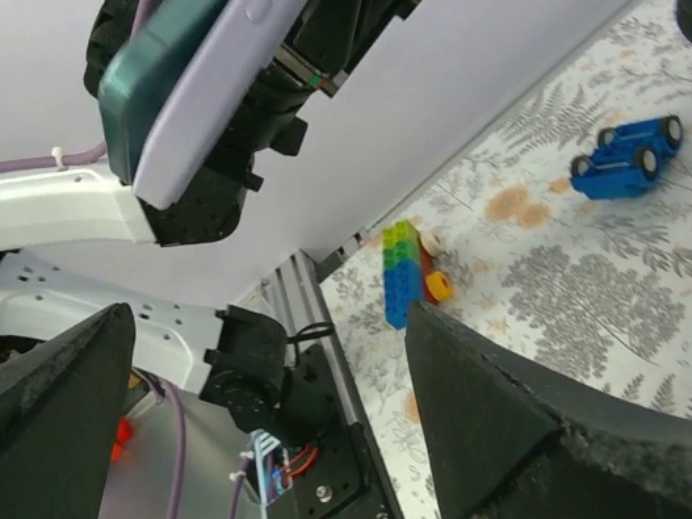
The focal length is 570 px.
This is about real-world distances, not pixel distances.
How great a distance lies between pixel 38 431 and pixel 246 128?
254 millimetres

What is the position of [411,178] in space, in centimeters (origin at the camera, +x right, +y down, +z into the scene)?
(8.9, -11.5, 81.4)

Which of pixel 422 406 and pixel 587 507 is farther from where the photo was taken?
pixel 422 406

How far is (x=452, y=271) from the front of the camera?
0.586 metres

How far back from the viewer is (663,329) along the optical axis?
413mm

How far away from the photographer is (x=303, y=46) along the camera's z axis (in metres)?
0.223

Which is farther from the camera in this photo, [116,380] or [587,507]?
[116,380]

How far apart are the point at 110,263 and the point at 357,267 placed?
0.352 m

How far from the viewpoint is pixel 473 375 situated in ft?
0.340

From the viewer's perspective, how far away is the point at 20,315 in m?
0.431

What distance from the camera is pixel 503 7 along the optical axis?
0.723 m

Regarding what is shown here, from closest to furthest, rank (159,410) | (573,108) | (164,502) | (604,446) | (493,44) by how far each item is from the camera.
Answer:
1. (604,446)
2. (573,108)
3. (164,502)
4. (493,44)
5. (159,410)

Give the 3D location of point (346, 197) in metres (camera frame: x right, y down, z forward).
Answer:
(-0.002, -0.087, 0.807)

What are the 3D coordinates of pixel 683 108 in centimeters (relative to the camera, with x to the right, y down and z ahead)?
(28.6, -13.0, 52.1)

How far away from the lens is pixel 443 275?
1.859 feet

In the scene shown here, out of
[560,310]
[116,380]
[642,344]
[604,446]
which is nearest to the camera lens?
[604,446]

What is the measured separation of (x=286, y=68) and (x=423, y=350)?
5.81 inches

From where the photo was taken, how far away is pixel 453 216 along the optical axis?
25.11 inches

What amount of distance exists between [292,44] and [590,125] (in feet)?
1.468

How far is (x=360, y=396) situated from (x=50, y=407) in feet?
1.600

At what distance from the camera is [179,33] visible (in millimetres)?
112

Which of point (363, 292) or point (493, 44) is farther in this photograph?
point (493, 44)

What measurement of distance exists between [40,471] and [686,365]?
15.80 inches
